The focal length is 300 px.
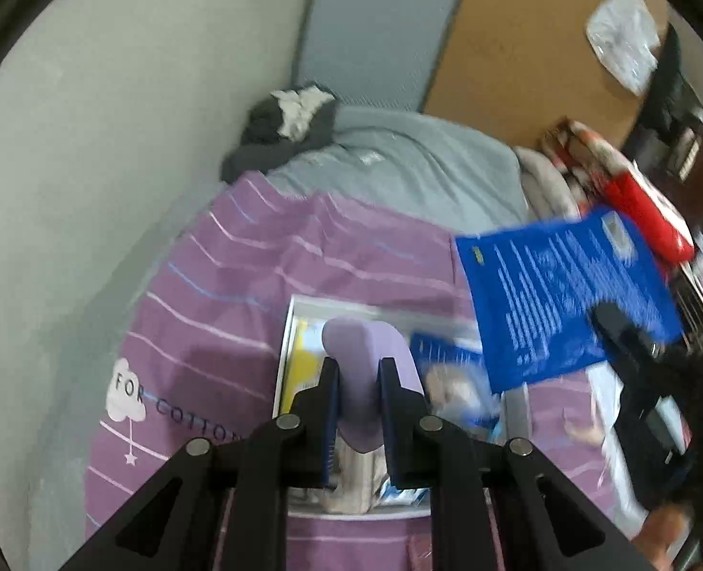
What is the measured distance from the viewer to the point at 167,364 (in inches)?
8.23

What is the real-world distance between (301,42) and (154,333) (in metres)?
0.942

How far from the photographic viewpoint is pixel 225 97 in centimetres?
48.1

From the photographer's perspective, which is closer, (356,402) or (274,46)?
(356,402)

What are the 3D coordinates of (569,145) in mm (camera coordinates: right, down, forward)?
(638, -419, 620)

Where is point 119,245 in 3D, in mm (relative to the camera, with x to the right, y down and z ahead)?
(-338, -61, 328)

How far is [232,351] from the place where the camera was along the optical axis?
0.801 ft

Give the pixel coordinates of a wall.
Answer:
(97, 169)

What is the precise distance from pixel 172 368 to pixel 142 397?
0.128 ft

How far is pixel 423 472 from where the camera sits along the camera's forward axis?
0.203ft

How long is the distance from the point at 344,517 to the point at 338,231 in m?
0.316

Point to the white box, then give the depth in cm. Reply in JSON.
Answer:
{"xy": [283, 360], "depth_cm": 23.9}

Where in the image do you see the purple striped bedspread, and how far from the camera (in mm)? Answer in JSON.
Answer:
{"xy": [245, 274], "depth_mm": 294}

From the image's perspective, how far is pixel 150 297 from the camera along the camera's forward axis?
232 millimetres

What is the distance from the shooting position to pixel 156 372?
0.199 metres

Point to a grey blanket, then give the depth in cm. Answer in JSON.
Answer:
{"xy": [408, 169], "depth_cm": 57.0}

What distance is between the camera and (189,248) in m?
0.284

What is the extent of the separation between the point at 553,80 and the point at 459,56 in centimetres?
33.0

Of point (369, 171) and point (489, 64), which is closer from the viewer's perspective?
point (369, 171)

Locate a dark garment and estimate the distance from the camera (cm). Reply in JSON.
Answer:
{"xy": [263, 127], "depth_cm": 62.5}

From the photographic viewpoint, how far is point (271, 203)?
0.394m

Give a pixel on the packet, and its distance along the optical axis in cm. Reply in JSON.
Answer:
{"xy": [557, 303], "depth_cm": 12.4}

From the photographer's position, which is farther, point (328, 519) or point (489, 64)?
point (489, 64)
